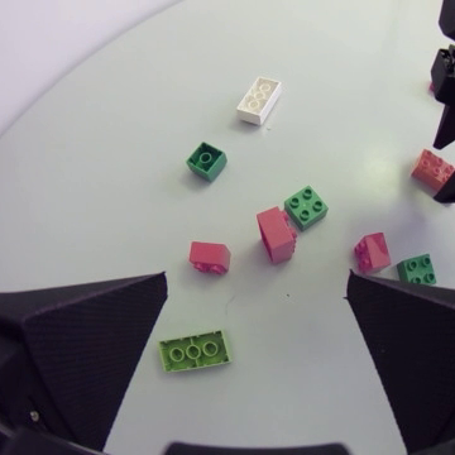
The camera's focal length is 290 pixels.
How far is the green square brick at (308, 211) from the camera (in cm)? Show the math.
True size ≈ 3.3 cm
Endpoints: (295, 194), (316, 222)
Size in the image = sqrt((316 - 295)^2 + (222 - 194)^2) = 35 px
Distance from the camera = focal length * true size / size in the image = 290 * 3.3 / 35 = 27.3 cm
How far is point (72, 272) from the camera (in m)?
0.289
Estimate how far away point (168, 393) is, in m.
0.230
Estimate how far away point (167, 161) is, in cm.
33.5
